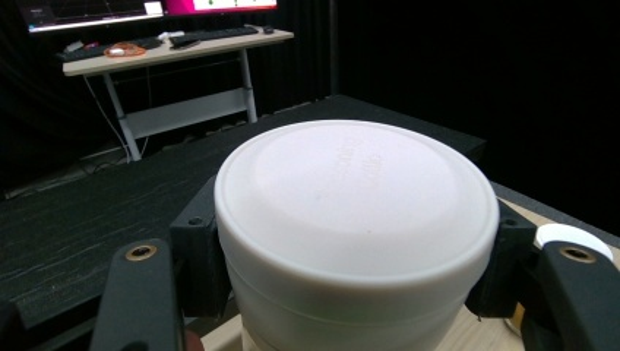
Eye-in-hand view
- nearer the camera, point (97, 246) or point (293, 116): point (97, 246)
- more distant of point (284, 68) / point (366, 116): point (284, 68)
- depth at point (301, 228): 6.1 cm
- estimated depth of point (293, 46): 234.1 cm
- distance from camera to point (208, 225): 7.3 cm
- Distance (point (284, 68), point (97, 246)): 234.9 cm
